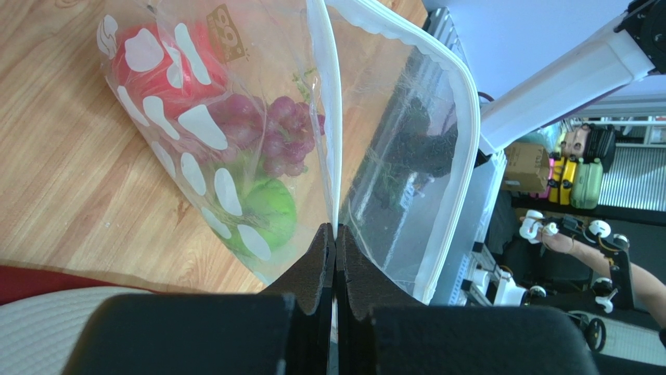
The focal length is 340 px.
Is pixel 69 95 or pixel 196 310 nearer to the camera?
pixel 196 310

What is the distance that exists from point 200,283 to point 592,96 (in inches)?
17.88

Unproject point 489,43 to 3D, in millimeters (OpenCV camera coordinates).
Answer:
(316, -307, 699)

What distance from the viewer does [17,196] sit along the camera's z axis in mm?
230

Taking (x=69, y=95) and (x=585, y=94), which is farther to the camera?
(x=585, y=94)

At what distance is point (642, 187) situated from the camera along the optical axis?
3.578m

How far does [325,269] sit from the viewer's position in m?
0.096

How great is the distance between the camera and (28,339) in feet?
0.704

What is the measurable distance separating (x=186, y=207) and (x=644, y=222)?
4.655 meters

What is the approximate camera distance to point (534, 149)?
3.454 metres

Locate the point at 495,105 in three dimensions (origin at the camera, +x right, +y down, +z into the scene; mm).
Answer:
(202, -109, 431)

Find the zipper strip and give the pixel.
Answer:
(463,148)

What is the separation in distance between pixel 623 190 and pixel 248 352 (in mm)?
4797

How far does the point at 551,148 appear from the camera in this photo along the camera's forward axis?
373.6 cm

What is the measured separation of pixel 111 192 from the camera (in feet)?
0.889

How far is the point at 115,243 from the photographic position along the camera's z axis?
278 millimetres

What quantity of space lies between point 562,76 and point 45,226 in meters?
0.495

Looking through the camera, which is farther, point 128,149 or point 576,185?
point 576,185
